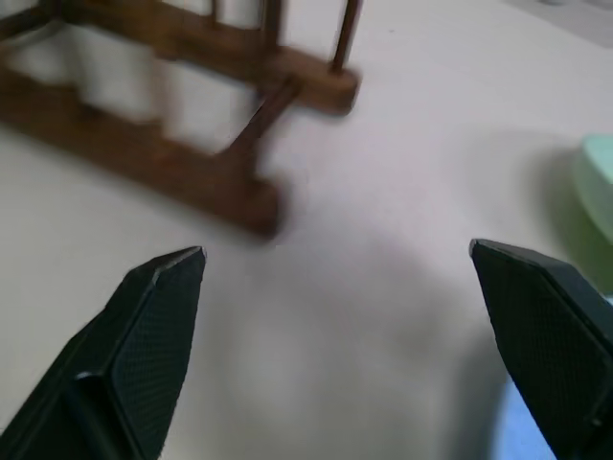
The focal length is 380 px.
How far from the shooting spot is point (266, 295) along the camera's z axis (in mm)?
156

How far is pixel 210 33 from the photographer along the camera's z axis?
237 mm

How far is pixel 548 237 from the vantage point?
0.209 m

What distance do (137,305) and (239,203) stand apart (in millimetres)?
103

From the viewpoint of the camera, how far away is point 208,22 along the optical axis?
0.795 ft

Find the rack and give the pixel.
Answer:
[192,163]

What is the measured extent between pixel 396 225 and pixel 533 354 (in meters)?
0.122

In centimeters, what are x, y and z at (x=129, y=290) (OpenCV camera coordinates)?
(-3.2, 1.1, 7.0)

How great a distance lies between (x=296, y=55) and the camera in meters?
0.249

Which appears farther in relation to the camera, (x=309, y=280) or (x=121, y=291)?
(x=309, y=280)

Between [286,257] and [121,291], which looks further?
[286,257]

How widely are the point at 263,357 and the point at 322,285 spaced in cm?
4.2

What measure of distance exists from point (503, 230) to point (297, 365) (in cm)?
13.9

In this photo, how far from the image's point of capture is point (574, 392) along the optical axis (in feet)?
0.208

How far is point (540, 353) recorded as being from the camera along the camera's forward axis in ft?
0.236

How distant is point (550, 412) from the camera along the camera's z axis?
69 millimetres

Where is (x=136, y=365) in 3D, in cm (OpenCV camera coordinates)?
(-2.8, 2.3, 6.3)

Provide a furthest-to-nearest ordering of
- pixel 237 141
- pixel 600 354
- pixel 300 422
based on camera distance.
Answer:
1. pixel 237 141
2. pixel 300 422
3. pixel 600 354
